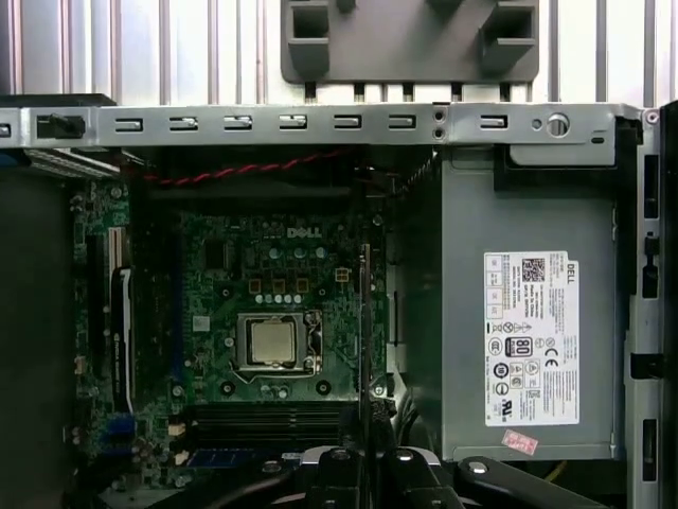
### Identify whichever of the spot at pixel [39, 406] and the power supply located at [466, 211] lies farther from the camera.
It's the spot at pixel [39, 406].

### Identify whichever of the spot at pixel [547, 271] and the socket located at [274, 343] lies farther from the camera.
It's the socket located at [274, 343].

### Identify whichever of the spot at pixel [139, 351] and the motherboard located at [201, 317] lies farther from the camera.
It's the motherboard located at [201, 317].

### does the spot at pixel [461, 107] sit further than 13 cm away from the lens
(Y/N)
Y

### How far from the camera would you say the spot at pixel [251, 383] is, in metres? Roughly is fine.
The depth is 0.33 m.

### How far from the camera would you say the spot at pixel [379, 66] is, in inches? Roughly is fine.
It's about 13 in away.

